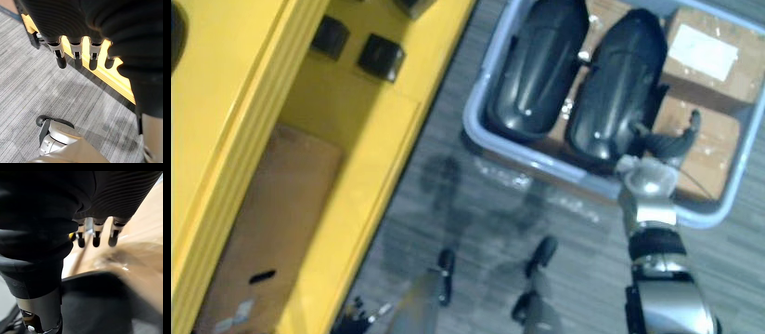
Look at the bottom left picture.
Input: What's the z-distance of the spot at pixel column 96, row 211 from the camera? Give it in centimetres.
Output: About 8.6cm
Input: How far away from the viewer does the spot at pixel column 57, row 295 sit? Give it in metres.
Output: About 0.088m
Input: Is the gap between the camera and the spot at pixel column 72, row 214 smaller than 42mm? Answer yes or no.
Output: No
